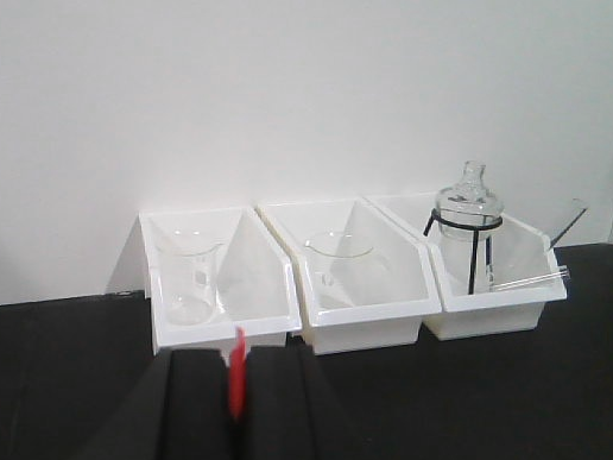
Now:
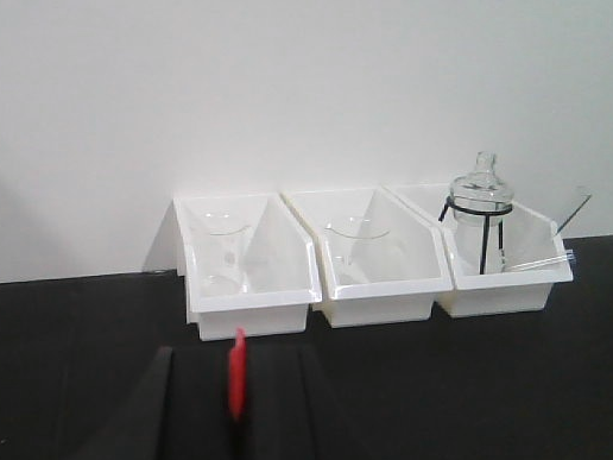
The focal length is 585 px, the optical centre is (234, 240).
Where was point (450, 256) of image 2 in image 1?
[438, 274]
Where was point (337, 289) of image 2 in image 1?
[318, 314]
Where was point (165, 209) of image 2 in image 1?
[130, 225]
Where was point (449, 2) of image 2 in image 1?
[431, 2]
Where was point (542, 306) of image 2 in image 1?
[534, 325]
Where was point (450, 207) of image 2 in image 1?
[436, 220]
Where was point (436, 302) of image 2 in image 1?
[423, 325]
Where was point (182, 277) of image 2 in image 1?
[148, 300]
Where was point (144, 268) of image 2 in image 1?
[108, 289]
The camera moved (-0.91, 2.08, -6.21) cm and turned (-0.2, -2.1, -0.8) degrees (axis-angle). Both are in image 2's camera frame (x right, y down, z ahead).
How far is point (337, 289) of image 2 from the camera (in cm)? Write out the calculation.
In image 1: (318, 314)
Lens distortion: small
Corrected for the turn = (318, 314) rotated by (0.2, 2.1, 0.8) degrees = (339, 314)
Shift in y = 314 - 289 = 25 px
Pixels from centre = 314 - 240 = 74 px
Depth = (focal length × move down - pixels from centre × move ahead) / shift = (585 × 2.08 - 74 × (-6.21)) / 25 = (1216.8 - (-459.54)) / 25 = 1676.34 / 25 = 67.1 cm
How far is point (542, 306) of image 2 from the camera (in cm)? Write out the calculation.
In image 1: (534, 325)
Lens distortion: small
Corrected for the turn = (534, 325) rotated by (0.2, 2.1, 0.8) degrees = (560, 329)
Shift in y = 329 - 306 = 23 px
Pixels from centre = 329 - 240 = 89 px
Depth = (focal length × move down - pixels from centre × move ahead) / shift = (585 × 2.08 - 89 × (-6.21)) / 23 = (1216.8 - (-552.69)) / 23 = 1769.49 / 23 = 76.9 cm
